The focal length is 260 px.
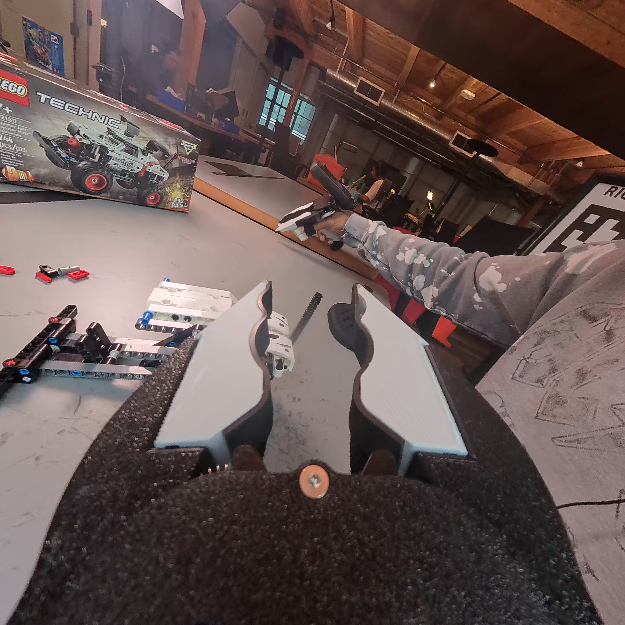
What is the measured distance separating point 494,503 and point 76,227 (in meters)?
0.488

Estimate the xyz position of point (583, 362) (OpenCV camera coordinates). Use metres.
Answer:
(0.246, 0.045, 0.238)

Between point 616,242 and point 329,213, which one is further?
point 329,213

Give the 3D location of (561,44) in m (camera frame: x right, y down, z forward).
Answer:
(2.561, -2.766, 2.702)

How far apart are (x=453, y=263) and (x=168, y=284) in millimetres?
494

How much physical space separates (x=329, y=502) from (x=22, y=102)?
550mm

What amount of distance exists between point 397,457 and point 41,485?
19.8cm

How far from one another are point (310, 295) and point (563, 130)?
645.8 centimetres

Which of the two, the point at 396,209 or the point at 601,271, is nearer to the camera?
the point at 601,271

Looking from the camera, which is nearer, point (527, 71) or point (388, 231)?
point (388, 231)

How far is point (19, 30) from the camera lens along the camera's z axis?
8.841ft

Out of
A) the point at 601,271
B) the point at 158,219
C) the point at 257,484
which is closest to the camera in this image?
the point at 257,484

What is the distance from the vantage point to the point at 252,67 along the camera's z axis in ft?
14.487

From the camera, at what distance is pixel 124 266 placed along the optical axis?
329 millimetres

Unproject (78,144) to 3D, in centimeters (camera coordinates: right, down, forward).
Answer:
(-34.1, -24.6, 38.3)

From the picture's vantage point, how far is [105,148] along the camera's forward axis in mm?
405

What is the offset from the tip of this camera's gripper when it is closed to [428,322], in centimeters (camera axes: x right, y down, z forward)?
(49.6, 5.7, 97.2)

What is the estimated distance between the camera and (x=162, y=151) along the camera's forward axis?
18.09 inches

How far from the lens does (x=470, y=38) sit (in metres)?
2.821

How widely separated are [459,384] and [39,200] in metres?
0.543

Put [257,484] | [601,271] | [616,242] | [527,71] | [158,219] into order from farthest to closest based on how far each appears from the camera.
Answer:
[527,71] > [158,219] > [616,242] > [601,271] > [257,484]

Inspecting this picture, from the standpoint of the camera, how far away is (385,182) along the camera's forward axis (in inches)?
145.42

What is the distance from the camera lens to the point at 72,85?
0.367 m

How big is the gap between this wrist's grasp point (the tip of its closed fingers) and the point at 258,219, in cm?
62.9

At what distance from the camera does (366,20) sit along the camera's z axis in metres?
4.485

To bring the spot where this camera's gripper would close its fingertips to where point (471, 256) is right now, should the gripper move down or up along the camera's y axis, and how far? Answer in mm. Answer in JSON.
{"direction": "up", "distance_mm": 91}

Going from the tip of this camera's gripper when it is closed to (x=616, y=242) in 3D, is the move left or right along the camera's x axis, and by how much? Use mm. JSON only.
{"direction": "right", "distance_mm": 374}
